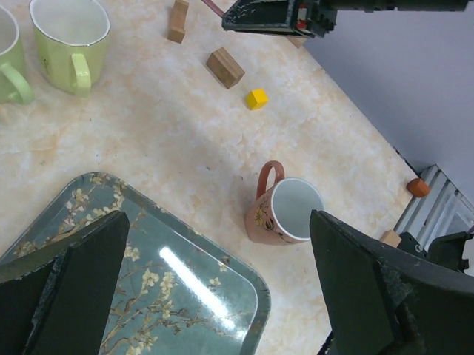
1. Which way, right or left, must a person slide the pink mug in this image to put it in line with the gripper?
left
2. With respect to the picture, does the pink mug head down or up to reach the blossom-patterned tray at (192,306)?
down
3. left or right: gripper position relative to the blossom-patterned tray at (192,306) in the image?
right
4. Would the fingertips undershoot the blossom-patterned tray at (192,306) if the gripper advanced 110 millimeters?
no
